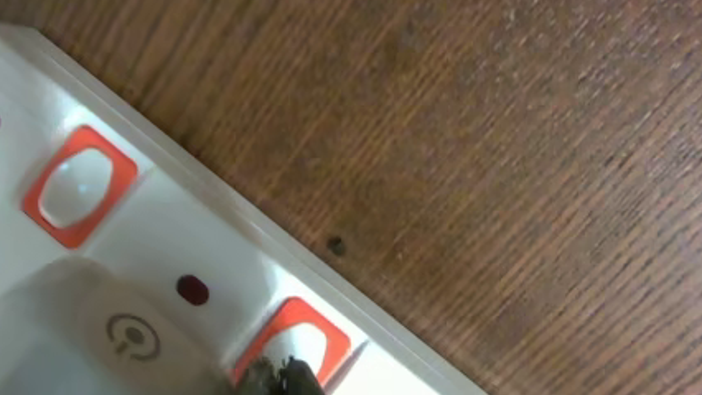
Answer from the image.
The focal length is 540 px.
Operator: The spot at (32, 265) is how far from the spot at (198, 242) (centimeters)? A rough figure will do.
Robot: 4
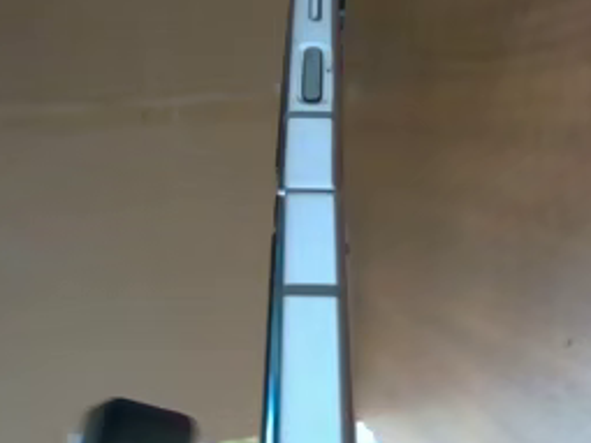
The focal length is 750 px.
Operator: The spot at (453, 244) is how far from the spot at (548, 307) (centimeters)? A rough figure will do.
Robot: 14
